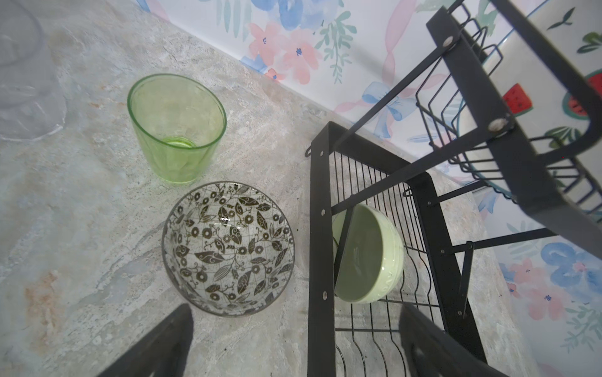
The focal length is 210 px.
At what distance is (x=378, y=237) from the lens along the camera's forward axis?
0.774ft

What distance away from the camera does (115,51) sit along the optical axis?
28.9cm

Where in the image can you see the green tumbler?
(177, 130)

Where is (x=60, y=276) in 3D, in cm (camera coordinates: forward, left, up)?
(18.4, 20.6, -6.7)

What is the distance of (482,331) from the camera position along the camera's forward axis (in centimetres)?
44.5

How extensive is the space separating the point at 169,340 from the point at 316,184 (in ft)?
0.857

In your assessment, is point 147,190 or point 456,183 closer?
point 147,190

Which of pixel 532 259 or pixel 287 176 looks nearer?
pixel 287 176

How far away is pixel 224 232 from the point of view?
23.3 cm

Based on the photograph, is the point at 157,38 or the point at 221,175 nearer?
the point at 221,175

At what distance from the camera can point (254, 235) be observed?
0.795 ft

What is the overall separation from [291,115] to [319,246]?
0.254 metres

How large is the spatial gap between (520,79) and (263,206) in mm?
291

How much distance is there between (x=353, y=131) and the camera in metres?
0.278

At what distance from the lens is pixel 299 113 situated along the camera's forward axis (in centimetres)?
42.8

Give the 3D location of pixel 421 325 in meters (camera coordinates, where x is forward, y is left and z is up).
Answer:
(0.078, -0.047, -0.045)

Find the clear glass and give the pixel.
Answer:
(26, 82)

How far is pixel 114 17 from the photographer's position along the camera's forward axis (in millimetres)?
309

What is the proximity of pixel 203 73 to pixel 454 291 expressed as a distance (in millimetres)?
549
